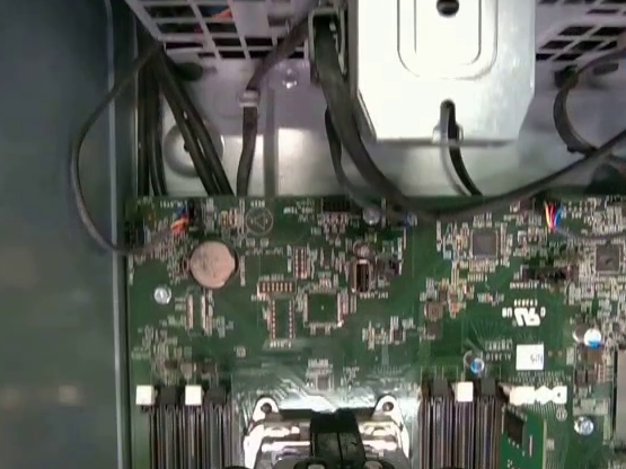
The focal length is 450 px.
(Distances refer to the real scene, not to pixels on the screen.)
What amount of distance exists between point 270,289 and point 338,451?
9.1 cm

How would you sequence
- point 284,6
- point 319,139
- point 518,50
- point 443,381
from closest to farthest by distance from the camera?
point 518,50
point 284,6
point 443,381
point 319,139

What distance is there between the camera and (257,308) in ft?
0.664

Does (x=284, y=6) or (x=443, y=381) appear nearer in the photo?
(x=284, y=6)

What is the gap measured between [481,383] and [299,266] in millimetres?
93

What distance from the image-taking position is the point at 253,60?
20.7 cm

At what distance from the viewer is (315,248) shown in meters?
0.203

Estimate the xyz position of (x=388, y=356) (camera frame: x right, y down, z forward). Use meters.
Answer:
(0.035, 0.056, 0.204)

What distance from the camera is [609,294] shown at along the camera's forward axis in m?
0.207

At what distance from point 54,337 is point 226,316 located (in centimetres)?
7.3

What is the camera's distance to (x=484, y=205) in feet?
0.642

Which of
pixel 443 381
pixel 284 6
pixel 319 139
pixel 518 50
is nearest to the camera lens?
pixel 518 50

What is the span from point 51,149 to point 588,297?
23.0cm

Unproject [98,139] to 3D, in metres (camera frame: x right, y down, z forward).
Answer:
(-0.086, -0.038, 0.180)

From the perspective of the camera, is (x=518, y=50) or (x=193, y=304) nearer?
(x=518, y=50)

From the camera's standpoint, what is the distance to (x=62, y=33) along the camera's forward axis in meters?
0.156

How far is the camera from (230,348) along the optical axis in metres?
0.202

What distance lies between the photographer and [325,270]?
20.3 cm

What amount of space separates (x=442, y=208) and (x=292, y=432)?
0.119 metres

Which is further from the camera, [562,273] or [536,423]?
[562,273]

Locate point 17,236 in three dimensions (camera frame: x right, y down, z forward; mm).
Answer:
(-86, 1, 129)

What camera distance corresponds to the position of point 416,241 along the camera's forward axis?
0.669ft

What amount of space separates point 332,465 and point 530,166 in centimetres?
17.5
